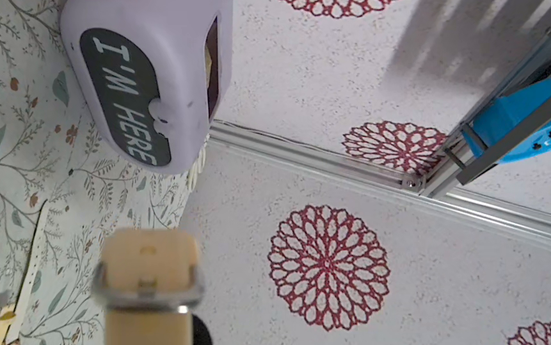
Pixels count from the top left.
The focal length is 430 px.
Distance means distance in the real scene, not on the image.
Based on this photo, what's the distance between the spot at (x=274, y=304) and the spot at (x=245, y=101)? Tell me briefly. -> Close to 35.7 centimetres.
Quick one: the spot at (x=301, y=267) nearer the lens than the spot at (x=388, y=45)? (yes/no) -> No
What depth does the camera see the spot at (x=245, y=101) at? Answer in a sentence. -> The camera is 76.9 centimetres from the spot at (x=245, y=101).
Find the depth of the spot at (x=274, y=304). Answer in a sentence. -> That's 85.3 centimetres.
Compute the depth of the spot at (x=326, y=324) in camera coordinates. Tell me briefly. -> 85.0 centimetres, roughly.
